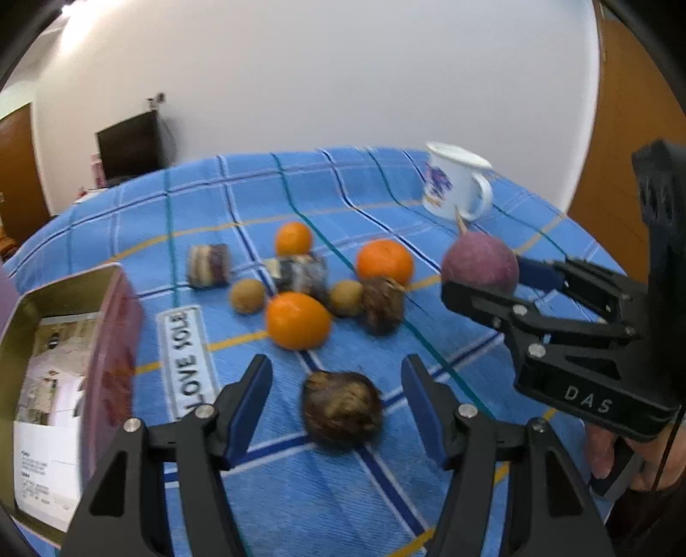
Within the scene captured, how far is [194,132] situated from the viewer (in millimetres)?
1178

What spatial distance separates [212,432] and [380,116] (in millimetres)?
1308

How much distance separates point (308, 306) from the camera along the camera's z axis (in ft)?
0.517

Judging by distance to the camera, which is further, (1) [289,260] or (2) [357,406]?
(1) [289,260]

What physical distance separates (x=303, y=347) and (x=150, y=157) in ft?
5.820

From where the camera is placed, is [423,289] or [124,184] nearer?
[423,289]

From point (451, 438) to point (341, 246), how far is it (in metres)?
0.217

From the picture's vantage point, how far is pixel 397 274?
0.625ft

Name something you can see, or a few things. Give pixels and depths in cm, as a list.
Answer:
- sewn label [187, 360]: 14.8 cm
- brown hairy bulb [342, 409]: 11.3 cm
- open pink tin [112, 326]: 11.8 cm
- radish [480, 264]: 12.1 cm

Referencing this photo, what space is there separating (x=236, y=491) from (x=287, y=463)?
3.1 centimetres

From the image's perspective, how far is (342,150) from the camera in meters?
0.363

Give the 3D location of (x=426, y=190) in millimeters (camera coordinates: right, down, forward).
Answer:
(132, -149, 343)

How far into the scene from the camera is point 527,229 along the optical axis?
31.4 cm

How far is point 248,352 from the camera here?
0.159 meters

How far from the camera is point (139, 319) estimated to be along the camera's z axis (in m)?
0.161

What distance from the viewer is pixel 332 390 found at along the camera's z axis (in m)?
0.120

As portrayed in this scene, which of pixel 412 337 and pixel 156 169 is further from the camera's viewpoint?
pixel 156 169

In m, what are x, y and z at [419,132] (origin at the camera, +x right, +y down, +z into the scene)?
(0.391, -0.756, 1.019)
